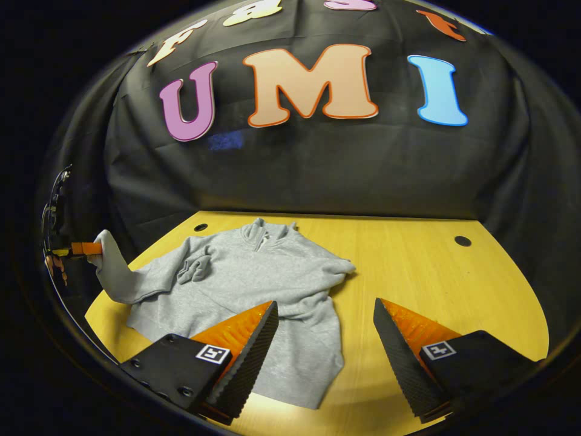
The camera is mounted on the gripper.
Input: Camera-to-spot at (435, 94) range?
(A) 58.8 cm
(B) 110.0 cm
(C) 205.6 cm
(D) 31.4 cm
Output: (D)
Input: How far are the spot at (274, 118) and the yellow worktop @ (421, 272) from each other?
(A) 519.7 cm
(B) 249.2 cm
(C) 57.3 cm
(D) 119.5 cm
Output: (C)
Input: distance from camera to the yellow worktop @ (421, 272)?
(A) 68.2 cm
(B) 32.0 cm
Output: (B)
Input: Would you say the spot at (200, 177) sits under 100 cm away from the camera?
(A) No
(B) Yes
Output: (B)
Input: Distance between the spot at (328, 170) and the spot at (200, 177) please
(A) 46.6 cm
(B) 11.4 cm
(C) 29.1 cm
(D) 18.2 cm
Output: (A)
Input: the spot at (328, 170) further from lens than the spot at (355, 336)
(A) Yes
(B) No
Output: (A)
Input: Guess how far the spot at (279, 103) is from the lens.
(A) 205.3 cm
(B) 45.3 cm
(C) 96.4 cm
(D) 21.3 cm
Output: (B)
